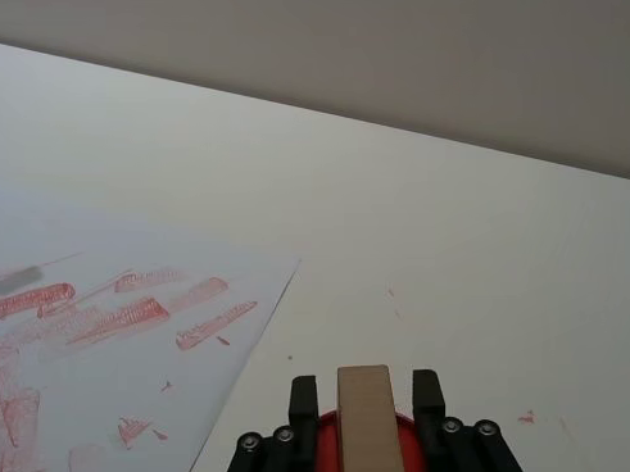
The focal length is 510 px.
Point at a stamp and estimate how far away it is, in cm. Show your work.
Location: (368, 441)
Edge pixels: (338, 432), (397, 426)
Size in pixels = sqrt((397 - 338)^2 + (432 - 426)^2) = 59 px
Physical size ≈ 1.7 cm
Distance = focal length * physical size / size in pixels = 510 * 1.7 / 59 = 14.7 cm
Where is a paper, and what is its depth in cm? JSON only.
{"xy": [72, 379], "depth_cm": 22.2}
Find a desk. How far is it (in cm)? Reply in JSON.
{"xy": [520, 276], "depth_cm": 29.1}
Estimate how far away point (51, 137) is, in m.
0.340
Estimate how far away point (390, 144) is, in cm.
37.6
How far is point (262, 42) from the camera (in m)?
0.394
